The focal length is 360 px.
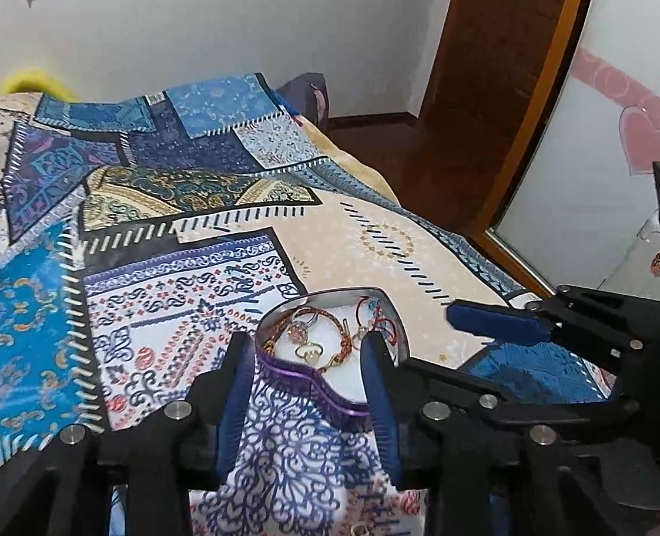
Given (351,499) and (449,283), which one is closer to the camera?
(351,499)

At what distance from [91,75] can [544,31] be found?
1942 millimetres

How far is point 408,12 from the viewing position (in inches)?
61.32

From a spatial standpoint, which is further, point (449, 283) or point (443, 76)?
point (443, 76)

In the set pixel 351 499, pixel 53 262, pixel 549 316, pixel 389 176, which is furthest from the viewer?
pixel 389 176

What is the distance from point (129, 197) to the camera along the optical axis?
0.283 m

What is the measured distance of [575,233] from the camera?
99.7 centimetres

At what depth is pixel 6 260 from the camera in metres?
0.280

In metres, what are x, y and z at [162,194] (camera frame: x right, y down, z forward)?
(-0.153, -0.067, 0.301)

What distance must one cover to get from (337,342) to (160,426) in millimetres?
171

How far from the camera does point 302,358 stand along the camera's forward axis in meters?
0.225

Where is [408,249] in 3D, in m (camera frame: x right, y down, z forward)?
(0.077, -0.017, 0.346)

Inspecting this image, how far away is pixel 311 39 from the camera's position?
139.5 cm

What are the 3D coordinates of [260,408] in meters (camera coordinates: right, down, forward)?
(-0.043, 0.089, 0.213)

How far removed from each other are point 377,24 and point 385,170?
30.66 inches

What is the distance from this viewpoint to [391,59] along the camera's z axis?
1.747m

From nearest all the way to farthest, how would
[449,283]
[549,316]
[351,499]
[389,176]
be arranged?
1. [549,316]
2. [351,499]
3. [449,283]
4. [389,176]

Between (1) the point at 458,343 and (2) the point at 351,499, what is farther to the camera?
(1) the point at 458,343

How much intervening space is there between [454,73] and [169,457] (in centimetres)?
214.4

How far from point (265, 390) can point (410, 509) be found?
0.120 m

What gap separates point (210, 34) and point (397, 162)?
1.110 m

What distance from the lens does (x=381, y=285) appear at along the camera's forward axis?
0.307 m

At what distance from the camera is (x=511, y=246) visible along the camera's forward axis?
123.9cm
